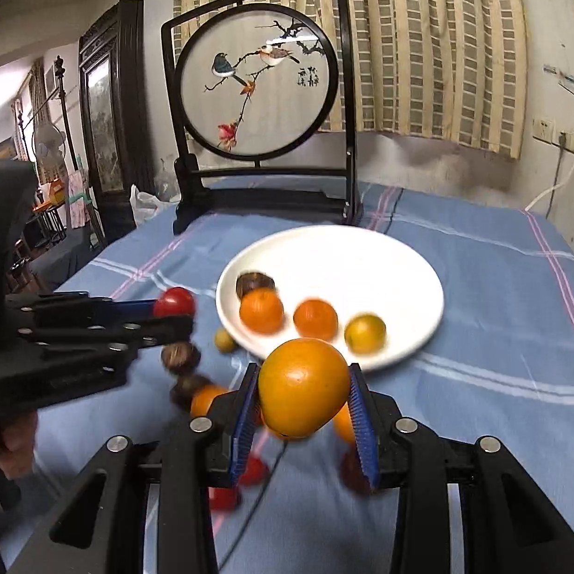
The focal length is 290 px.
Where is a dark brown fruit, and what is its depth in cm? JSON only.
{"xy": [250, 281], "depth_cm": 32.5}
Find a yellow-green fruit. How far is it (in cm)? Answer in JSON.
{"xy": [366, 329], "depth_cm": 25.0}
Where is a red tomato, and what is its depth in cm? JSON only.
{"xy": [175, 302], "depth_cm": 17.6}
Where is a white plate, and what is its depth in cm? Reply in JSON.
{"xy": [361, 270], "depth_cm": 37.4}
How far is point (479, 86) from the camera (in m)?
0.568
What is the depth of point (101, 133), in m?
1.173
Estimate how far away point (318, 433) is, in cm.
21.4
